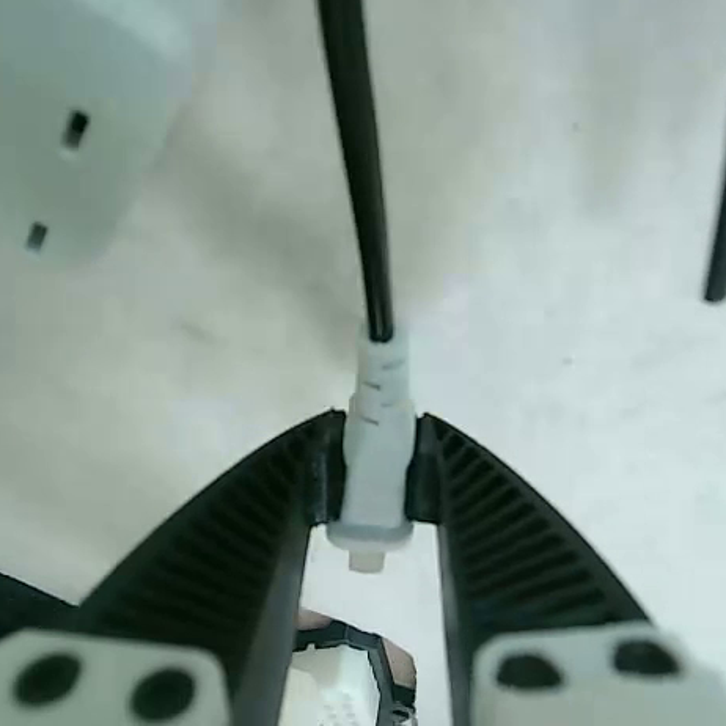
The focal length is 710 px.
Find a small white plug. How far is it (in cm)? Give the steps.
Pixel: (373, 528)
Endpoints: (343, 449), (412, 452)
Size in the image = sqrt((412 - 343)^2 + (452 - 449)^2) = 69 px
Physical size: about 1.2 cm
Depth = focal length * physical size / size in the image = 710 * 1.2 / 69 = 12.3 cm
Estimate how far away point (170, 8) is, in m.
0.090
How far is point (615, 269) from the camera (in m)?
0.113
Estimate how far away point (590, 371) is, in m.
0.132
